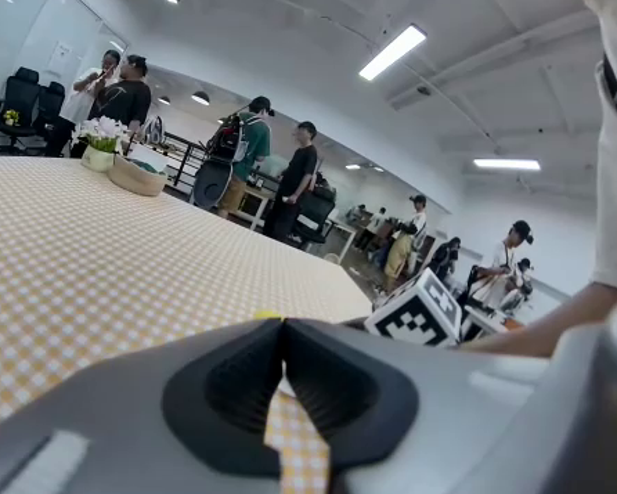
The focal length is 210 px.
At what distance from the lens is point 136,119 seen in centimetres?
117.5

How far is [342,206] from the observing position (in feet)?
16.85

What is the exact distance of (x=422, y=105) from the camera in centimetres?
318.7

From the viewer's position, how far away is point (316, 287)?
0.60 metres

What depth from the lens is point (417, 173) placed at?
13.415ft

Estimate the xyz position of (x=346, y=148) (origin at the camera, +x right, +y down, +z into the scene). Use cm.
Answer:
(75.5, -181.4, 364.6)

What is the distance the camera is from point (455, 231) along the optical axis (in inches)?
181.32

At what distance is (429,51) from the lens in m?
2.00

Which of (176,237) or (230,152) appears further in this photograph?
(230,152)

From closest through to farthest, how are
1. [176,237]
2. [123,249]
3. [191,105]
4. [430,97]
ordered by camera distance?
[123,249] → [176,237] → [430,97] → [191,105]

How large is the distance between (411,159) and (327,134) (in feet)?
6.23

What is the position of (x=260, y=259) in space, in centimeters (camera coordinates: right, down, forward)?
(-13.6, 3.8, 59.3)

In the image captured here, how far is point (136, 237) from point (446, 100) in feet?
14.28

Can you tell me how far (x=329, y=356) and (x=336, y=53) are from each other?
4.42 meters

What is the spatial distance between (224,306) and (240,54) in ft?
13.91

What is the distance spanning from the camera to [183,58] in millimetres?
2367

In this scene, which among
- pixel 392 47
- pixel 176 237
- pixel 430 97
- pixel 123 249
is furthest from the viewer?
pixel 430 97

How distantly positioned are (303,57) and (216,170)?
10.264 ft

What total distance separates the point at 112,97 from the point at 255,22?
3.26 meters

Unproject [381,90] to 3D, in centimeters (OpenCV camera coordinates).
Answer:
(152.5, -295.9, 334.0)

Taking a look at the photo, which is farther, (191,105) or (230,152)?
(191,105)

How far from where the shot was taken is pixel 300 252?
875mm

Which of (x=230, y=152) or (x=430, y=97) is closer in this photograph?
(x=230, y=152)
